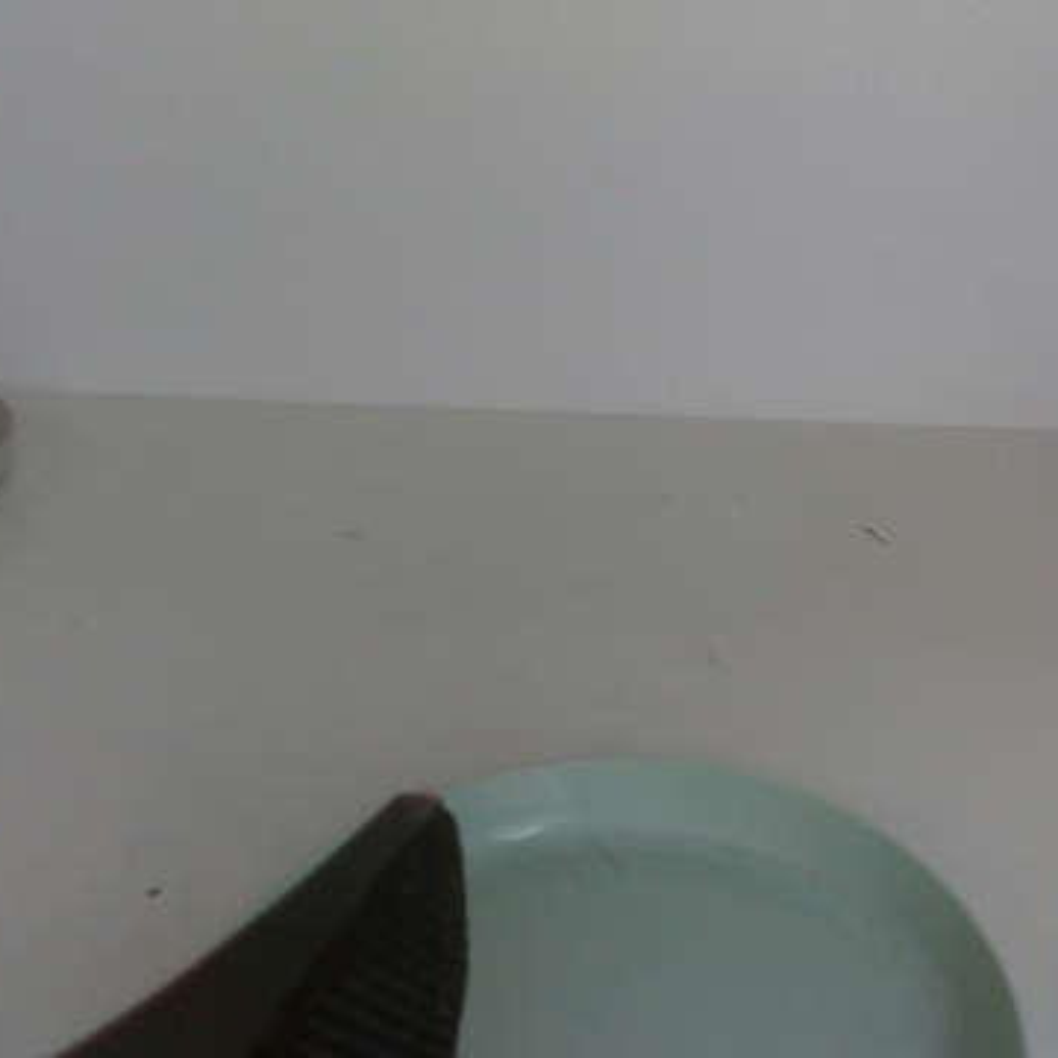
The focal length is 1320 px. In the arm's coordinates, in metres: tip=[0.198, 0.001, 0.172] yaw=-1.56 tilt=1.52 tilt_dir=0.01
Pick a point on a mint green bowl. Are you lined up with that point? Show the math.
Mint green bowl: pixel (709, 927)
Where the gripper would land, going straight down: below the picture
Gap right in the picture ≈ -0.011 m
Gap up in the picture ≈ 0.176 m
Picture right, in the arm's axes = (cos(yaw), sin(yaw)) = (cos(-1.56), sin(-1.56)) = (0.011, -1.000)
Picture up, in the arm's axes = (-sin(yaw), cos(yaw)) = (1.000, 0.011)
Move = gap right × picture right + gap up × picture up = -0.011 × (0.011, -1.000) + 0.176 × (1.000, 0.011) = (0.176, 0.013) m
Goal = tip + move = (0.198, 0.001) + (0.176, 0.013) = (0.374, 0.014) m
Length of the move = √(0.176² + 0.013²) = 0.176 m
Lined up (within 0.02 m)? 0.176 ≥ 0.02, so no
